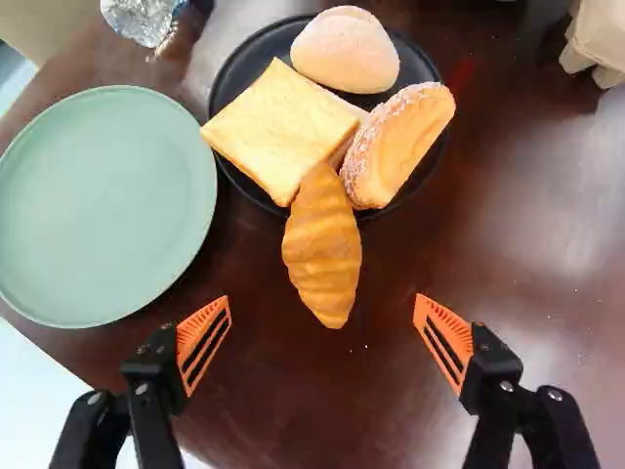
how far apart the green plate at 107,206 and the square bread at 278,132
Give it in millimetres. No need to be exact.
Close to 198mm.

What is the depth value of the square bread at 278,132 in millimetres? No need to be exact.
It's roughly 220mm from the lens.

How far off is the surface at 452,380 from the croissant at 324,249 in millimetres? No need to be exact.
Approximately 113mm.

Which lies at a shorter distance from the camera: the black plate at 418,62 or the croissant at 324,249?
I'd say the croissant.

Determine whether the surface at 358,116 or the surface at 159,79 is closer to the camera.
The surface at 358,116 sits closer.

checking depth order, the green plate at 107,206 or the surface at 452,380 nearer the camera?
That's the surface at 452,380.

Is it more than 520mm from the camera to the round bun at 346,51? Return a boolean.
false

